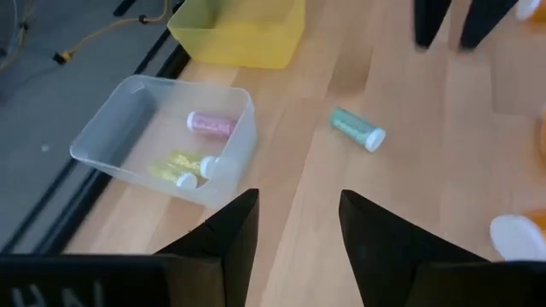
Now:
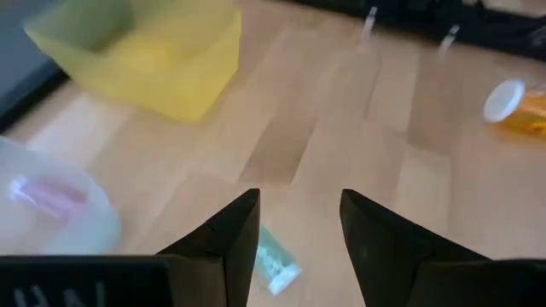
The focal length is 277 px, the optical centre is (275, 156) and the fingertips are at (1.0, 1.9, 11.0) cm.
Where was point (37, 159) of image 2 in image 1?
[200, 94]
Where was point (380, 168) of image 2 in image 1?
[429, 71]
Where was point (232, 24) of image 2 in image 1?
out of view
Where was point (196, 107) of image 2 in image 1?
[284, 56]
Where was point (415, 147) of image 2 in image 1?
[455, 52]
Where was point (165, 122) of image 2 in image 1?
[263, 72]
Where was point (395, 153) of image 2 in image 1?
[440, 58]
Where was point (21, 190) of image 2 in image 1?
[193, 120]
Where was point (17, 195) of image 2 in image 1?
[191, 124]
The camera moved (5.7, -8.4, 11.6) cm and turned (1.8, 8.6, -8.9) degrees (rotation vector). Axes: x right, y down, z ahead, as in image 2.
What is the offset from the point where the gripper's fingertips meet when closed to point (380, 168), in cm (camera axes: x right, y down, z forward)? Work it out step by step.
Same point in image 1: (429, 71)
Lens distortion: small
With the camera's turn undone = (429, 71) rotated by (-1.8, -8.6, 8.9) degrees = (387, 106)
Shift in y = 106 − 168 = -62 px
Pixels from centre = 106 − 156 = -50 px
Depth = (focal length × move down − pixels from centre × move ahead) ÷ shift = (277 × (-8.4) − (-50) × 11.6) ÷ (-62) = (-2326.8 − (-580)) ÷ (-62) = -1746.8 ÷ (-62) = 28.2 cm
Right of the camera = (x − centre x) × depth ÷ focal length = (380 − 275) × 28.2 ÷ 277 = 10.7 cm
Down from the camera = (y − centre y) × depth ÷ focal length = (168 − 156) × 28.2 ÷ 277 = 1.2 cm
From the fingertips = (right, down, depth) − fingertips = (10.7, 1.2, 28.2) − (1.0, 1.9, 11.0) = (9.7, -0.7, 17.2) cm
Between the fingers? no
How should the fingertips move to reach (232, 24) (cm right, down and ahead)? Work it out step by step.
Same point in image 1: out of view, so can't triangulate
Depth ≈ 28.3 cm
Right of the camera = (x − centre x) × depth ÷ focal length = (232 − 275) × 28.3 ÷ 277 = -4.4 cm
Down from the camera = (y − centre y) × depth ÷ focal length = (24 − 156) × 28.3 ÷ 277 = -13.5 cm
From the fingertips = (right, down, depth) − fingertips = (-4.4, -13.5, 28.3) − (1.0, 1.9, 11.0) = (-5.4, -15.4, 17.3) cm
Between the fingers? no
